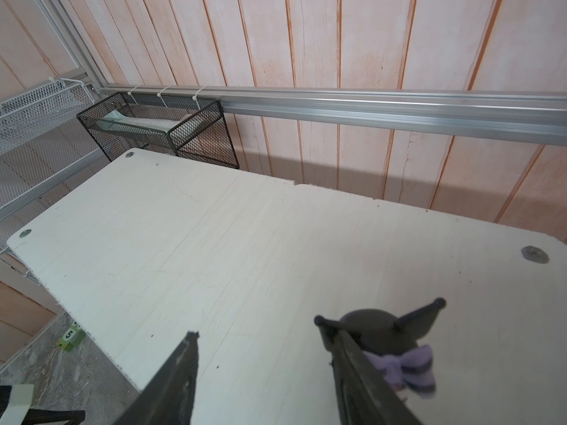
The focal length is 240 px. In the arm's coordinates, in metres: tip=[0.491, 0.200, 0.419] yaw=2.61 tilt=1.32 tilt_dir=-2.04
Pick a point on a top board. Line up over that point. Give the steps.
Top board: at (179, 245)
Going straight down, the gripper lands at: (291, 388)
Offset right in the picture ≈ -0.098 m
Offset up in the picture ≈ 0.108 m
Picture right, in the arm's axes = (cos(yaw), sin(yaw)) = (cos(2.61), sin(2.61)) = (-0.862, 0.507)
Picture up, in the arm's axes = (-sin(yaw), cos(yaw)) = (-0.507, -0.862)
Move = offset right × picture right + offset up × picture up = -0.098 × (-0.862, 0.507) + 0.108 × (-0.507, -0.862) = (0.030, -0.143) m
Target = tip + move = (0.491, 0.200) + (0.030, -0.143) = (0.521, 0.057) m
Length of the move = √(0.030² + (-0.143)²) = 0.146 m
Already lined up (within 0.02 m)? 0.146 ≥ 0.02, so no
